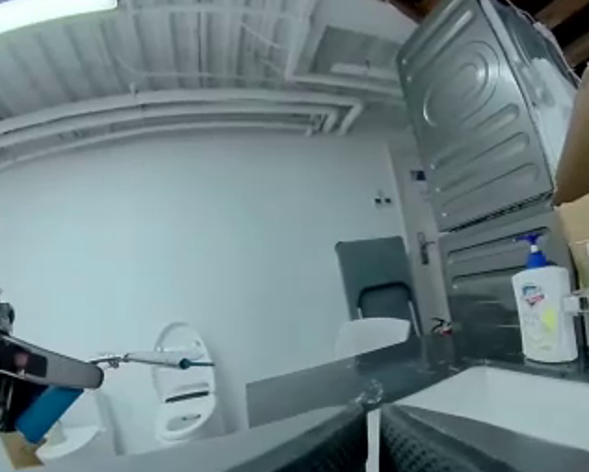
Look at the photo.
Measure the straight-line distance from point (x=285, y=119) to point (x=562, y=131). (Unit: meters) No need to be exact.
2.4 meters
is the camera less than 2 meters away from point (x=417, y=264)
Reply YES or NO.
NO
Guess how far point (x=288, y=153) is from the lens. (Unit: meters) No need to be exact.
2.7 meters
